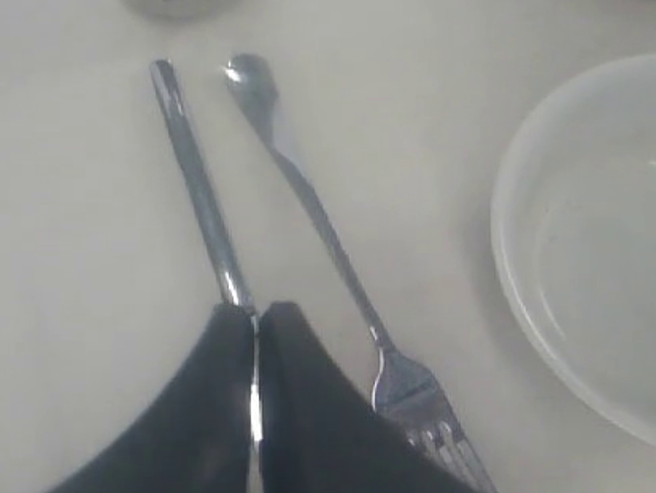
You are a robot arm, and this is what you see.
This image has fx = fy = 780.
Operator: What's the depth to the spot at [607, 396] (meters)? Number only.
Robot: 0.239
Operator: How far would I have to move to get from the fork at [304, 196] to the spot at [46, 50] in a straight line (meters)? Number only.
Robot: 0.131
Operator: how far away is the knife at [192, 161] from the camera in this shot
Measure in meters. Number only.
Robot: 0.306
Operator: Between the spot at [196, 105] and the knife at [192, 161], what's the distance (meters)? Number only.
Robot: 0.029
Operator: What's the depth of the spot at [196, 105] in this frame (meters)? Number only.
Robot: 0.320
